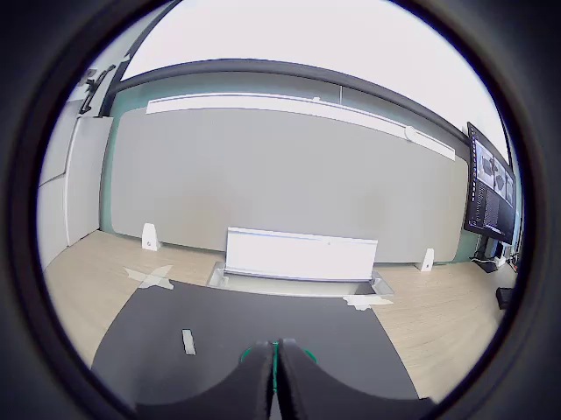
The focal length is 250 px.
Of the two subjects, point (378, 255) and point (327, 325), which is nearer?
point (327, 325)

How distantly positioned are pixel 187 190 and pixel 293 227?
0.229m

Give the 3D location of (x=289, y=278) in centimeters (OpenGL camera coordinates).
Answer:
(1.4, -12.6, -49.8)

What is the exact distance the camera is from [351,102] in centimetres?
48.5

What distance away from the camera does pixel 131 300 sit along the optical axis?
280mm

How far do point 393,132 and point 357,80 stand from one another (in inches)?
5.75

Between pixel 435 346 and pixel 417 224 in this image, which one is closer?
pixel 435 346

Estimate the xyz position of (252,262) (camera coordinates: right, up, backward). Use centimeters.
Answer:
(-6.2, -9.2, -49.1)

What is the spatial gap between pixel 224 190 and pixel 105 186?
400 mm

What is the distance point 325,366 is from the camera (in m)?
0.232

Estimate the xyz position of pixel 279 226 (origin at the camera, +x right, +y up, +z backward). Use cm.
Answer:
(-0.8, -1.8, -49.8)

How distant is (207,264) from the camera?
18.56 inches

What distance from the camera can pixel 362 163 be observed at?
0.475 m

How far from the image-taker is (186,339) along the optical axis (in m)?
0.233

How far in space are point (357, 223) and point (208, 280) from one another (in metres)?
0.319

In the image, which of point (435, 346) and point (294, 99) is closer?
point (435, 346)

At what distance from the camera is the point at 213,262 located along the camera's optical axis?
488 millimetres

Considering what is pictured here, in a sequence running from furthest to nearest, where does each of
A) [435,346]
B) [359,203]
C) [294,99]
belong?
[359,203]
[294,99]
[435,346]

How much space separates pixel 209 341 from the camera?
253mm

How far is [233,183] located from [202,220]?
0.326 ft

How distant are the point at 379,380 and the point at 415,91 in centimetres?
62.4

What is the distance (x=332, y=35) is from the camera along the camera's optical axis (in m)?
0.395

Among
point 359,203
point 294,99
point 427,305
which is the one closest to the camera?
point 427,305
